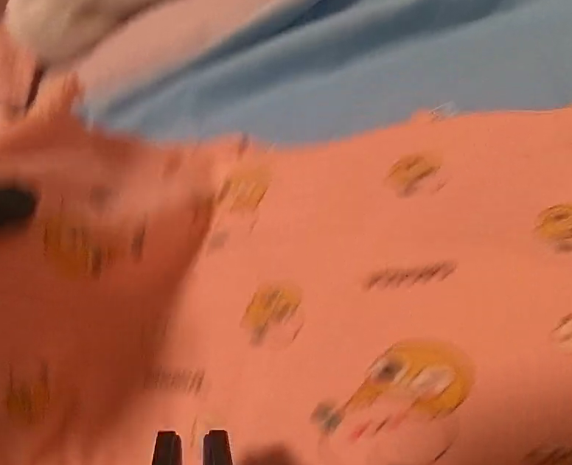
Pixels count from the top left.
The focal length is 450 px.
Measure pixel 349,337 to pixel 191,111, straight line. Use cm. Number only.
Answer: 24.8
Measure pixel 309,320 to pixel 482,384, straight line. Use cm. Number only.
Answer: 6.6
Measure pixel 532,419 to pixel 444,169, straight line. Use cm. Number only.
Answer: 11.6
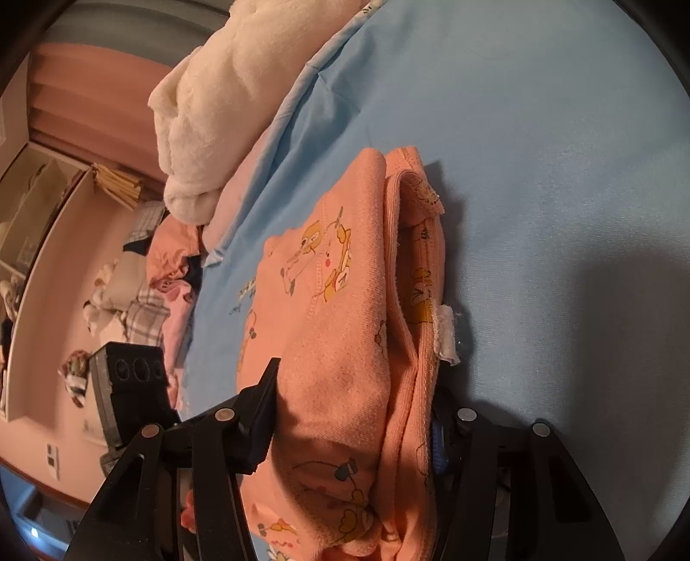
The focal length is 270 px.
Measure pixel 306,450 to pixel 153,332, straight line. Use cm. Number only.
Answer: 112.7
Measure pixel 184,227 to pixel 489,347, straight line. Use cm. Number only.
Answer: 73.7
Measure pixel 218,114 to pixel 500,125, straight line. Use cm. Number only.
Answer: 35.7
